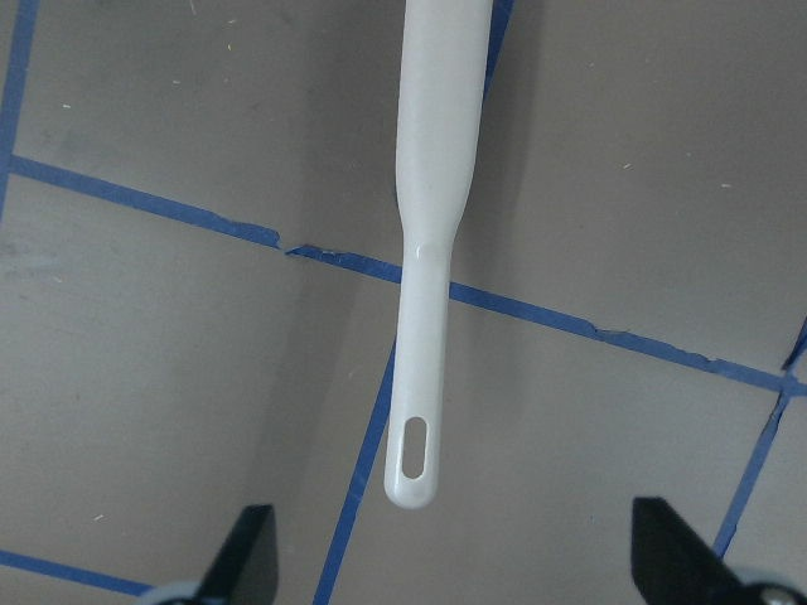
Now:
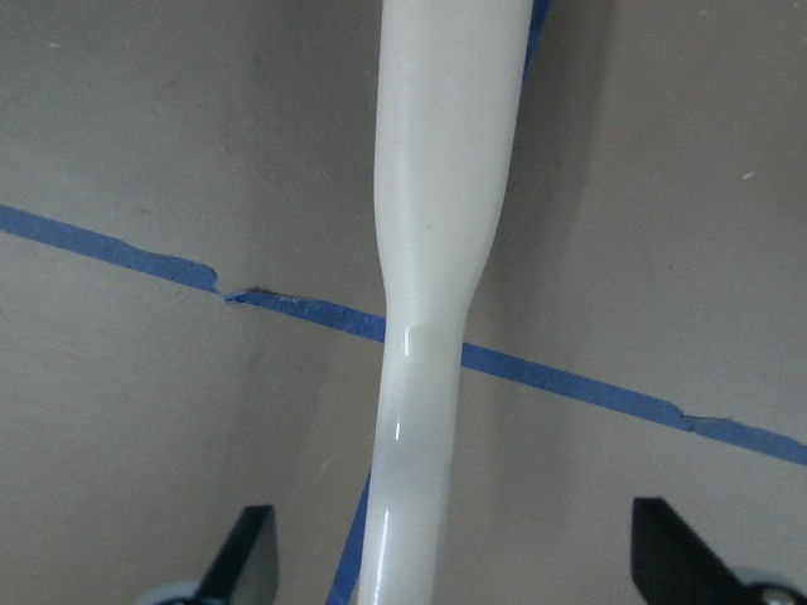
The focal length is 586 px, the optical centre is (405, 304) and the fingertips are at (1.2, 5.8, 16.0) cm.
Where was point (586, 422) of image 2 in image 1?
[532, 336]
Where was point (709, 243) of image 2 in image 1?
[605, 211]
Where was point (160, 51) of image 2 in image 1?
[247, 86]
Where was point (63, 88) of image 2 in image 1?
[181, 110]
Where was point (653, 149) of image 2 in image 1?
[566, 149]
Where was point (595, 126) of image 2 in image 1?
[529, 135]
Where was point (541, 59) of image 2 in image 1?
[494, 93]
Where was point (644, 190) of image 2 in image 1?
[562, 176]
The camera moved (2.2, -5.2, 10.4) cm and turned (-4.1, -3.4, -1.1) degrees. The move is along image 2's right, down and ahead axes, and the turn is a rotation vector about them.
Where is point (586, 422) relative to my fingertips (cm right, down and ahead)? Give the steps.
Same point in image 1: (532, 336)
Lens distortion: small
Corrected for the turn = (532, 336) rotated by (4.1, 3.4, 1.1) degrees = (568, 297)
Shift in y = 297 - 422 = -125 px
Pixels from centre = 297 - 304 = -7 px
Depth = (focal length * move down - pixels from centre * move ahead) / shift = (586 * (-5.2) - (-7) * 10.4) / (-125) = (-3047.2 - (-72.8)) / (-125) = -2974.4 / (-125) = 23.8 cm
Right of the camera = (x - centre x) * depth / focal length = (586 - 405) * 23.8 / 586 = 7.4 cm
Down from the camera = (y - centre y) * depth / focal length = (422 - 304) * 23.8 / 586 = 4.8 cm
Offset = (right, down, depth) - fingertips = (7.4, 4.8, 23.8) - (1.2, 5.8, 16.0) = (6.2, -1.0, 7.8) cm
Would the fingertips close on that exact spot? no
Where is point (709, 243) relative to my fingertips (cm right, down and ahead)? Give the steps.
Same point in image 1: (605, 211)
Lens distortion: small
Corrected for the turn = (605, 211) rotated by (4.1, 3.4, 1.1) degrees = (650, 169)
Shift in y = 169 - 243 = -74 px
Pixels from centre = 169 - 304 = -135 px
Depth = (focal length * move down - pixels from centre * move ahead) / shift = (586 * (-5.2) - (-135) * 10.4) / (-74) = (-3047.2 - (-1404)) / (-74) = -1643.2 / (-74) = 22.2 cm
Right of the camera = (x - centre x) * depth / focal length = (709 - 405) * 22.2 / 586 = 11.5 cm
Down from the camera = (y - centre y) * depth / focal length = (243 - 304) * 22.2 / 586 = -2.3 cm
Offset = (right, down, depth) - fingertips = (11.5, -2.3, 22.2) - (1.2, 5.8, 16.0) = (10.3, -8.1, 6.2) cm
Would the fingertips close on that exact spot? no
